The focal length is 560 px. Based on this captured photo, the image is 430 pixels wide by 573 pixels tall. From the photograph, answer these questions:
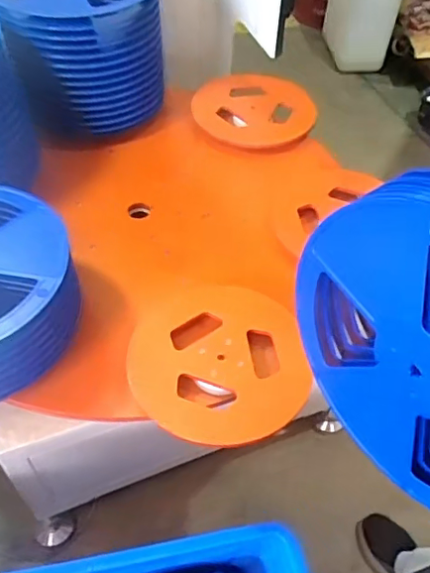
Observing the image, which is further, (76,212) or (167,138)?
(167,138)

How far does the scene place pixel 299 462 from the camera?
3.950 feet

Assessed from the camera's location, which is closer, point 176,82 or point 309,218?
point 309,218

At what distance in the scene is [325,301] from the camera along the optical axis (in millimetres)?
633

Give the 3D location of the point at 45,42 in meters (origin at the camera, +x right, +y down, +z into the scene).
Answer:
(-0.307, -0.441, 1.047)

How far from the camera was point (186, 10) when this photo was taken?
149.2cm

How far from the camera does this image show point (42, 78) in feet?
3.530

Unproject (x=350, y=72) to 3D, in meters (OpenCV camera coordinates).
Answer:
(0.570, -0.897, 2.383)

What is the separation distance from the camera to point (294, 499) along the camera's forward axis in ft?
3.913

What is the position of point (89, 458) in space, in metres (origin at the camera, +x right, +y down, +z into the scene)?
(-0.224, 0.308, 1.007)

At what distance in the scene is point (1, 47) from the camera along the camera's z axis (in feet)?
3.314

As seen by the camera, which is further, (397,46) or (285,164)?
(397,46)

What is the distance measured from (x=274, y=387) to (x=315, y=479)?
49.5 centimetres

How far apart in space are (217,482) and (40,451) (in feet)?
1.377

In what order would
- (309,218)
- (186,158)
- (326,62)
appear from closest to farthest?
(309,218) → (186,158) → (326,62)

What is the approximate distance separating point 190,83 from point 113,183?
652 mm

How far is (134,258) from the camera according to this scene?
101.7 centimetres

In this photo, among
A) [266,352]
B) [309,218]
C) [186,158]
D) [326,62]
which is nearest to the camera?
[266,352]

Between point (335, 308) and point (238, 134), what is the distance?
701 mm

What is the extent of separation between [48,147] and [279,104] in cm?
51.5

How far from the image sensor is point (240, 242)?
3.306ft

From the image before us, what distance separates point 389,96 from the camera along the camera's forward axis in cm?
236.6

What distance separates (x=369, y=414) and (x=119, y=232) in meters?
0.633
